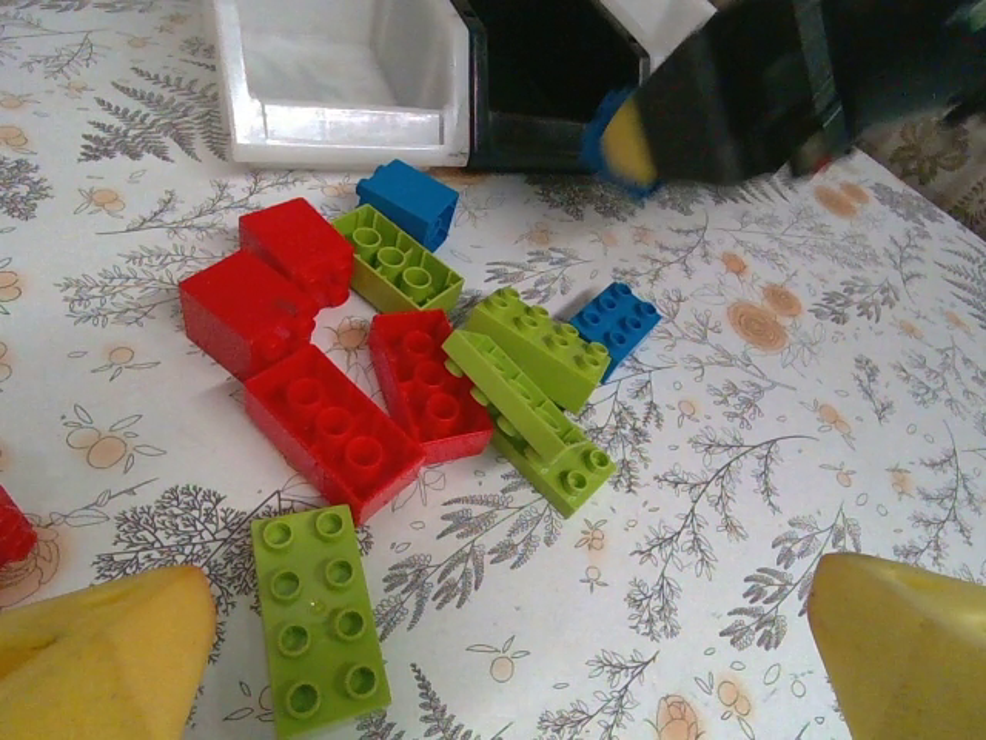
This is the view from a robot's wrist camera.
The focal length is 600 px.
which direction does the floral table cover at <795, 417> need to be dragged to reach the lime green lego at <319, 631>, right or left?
Left
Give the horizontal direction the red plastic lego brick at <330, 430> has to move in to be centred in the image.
Right
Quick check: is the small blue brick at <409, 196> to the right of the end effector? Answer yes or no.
No
